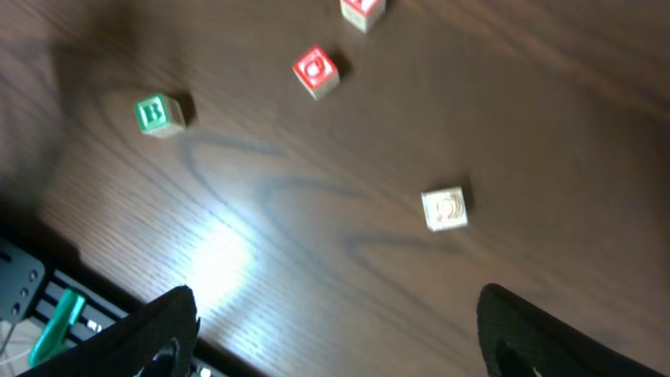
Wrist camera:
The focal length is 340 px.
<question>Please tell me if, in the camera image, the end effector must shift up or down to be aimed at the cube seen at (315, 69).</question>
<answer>up</answer>
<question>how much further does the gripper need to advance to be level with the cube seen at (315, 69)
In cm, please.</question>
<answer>24.2</answer>
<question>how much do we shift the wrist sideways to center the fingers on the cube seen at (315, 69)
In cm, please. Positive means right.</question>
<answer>-1.6</answer>
